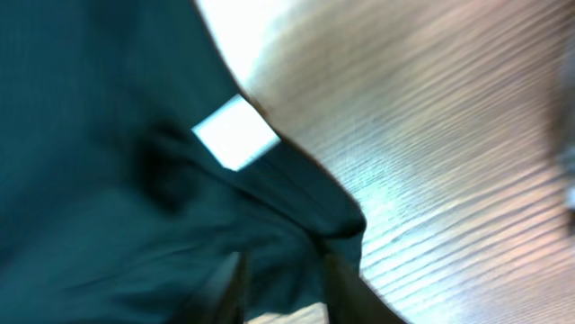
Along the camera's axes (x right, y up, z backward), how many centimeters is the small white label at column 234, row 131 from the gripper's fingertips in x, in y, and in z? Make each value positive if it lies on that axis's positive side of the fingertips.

(-2.6, 5.0, -5.6)

